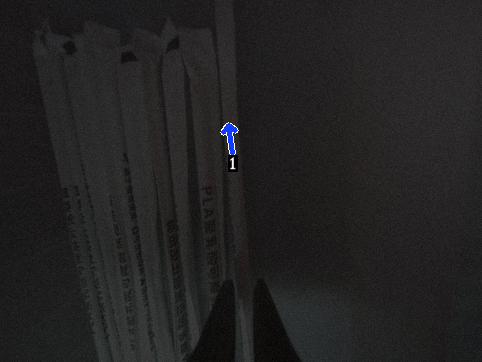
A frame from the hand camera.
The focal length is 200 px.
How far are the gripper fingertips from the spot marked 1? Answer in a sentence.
From the fingertips, the distance to the spot marked 1 comes to 7.4cm.
